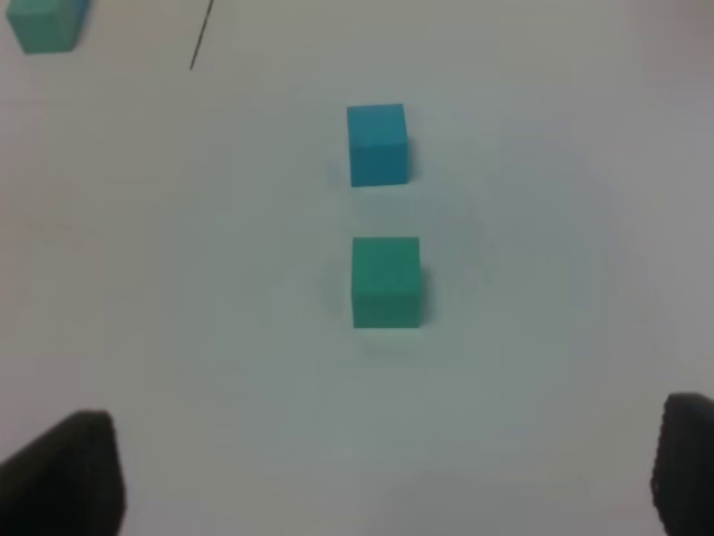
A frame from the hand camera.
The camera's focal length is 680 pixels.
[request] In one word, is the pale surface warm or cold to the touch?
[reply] Can't tell
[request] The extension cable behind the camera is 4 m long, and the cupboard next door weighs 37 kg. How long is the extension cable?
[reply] The extension cable is 4 m long.
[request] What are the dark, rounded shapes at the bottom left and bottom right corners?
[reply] Gripper fingers
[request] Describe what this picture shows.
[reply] A few blue and green cubes sit on a pale, smooth surface, with two black gripper fingers at the lower corners.
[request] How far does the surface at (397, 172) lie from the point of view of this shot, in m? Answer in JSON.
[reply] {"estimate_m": 0.477}
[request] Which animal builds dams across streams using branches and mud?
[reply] The beaver builds dams from branches and mud.
